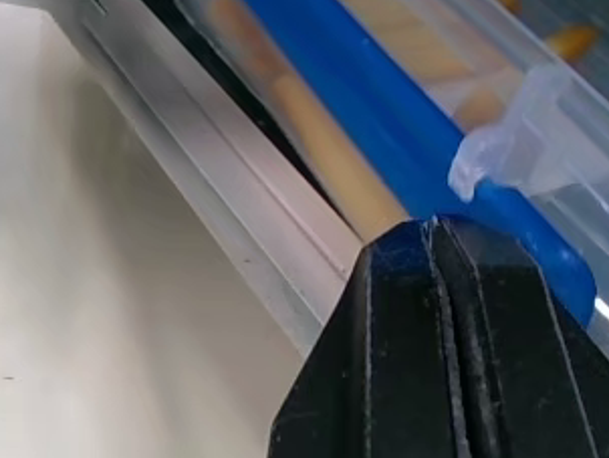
Query: How far would I have to move to get from point <406, 408> to point <122, 279> in a straight line in centimetres? Digits only.
Result: 15.1
Query: I'm trying to figure out if point <43, 174> or point <17, 333> is closer to the camera. Which?
Result: point <17, 333>
Query: Along the viewing direction, how far away is point <5, 434> in centimetres? Digits only.
Result: 16.6
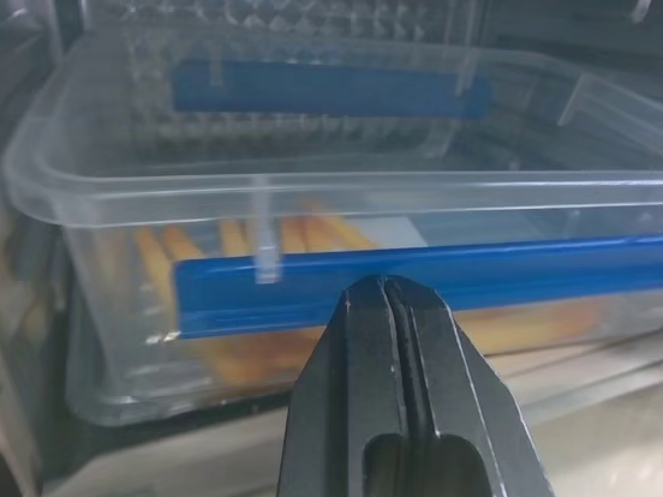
Query: How far would I have to move to get from point <602, 359> to point <41, 185> in a straight line in centimetres? Digits only.
Result: 19.8
Query: I'm trying to figure out if point <41, 185> or point <424, 495> is closer to the camera. Which?
Result: point <424, 495>
Query: Along the viewing direction, how far away is point <231, 280> in centimetres? Digits only.
Result: 10.0
